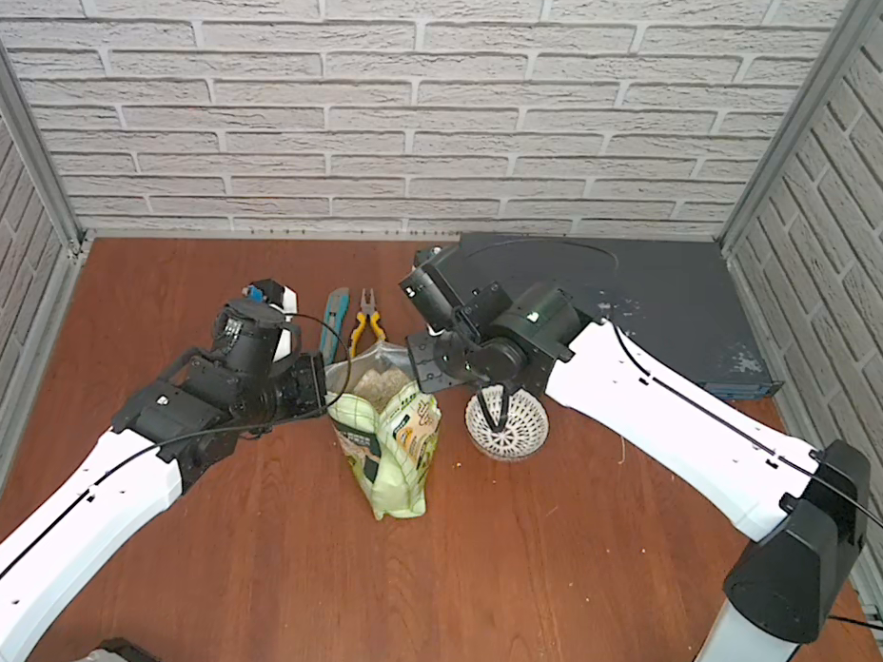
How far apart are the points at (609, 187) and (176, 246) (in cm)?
76.9
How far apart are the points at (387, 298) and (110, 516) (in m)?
0.715
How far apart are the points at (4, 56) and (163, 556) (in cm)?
73.4
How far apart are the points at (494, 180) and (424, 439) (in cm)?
52.1
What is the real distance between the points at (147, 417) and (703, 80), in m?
0.936
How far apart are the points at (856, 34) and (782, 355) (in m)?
0.488
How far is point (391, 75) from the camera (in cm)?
102.8
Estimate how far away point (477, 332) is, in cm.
58.7
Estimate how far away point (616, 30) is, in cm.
97.1
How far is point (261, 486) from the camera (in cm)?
93.6
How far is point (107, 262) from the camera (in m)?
1.210
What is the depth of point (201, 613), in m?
0.833
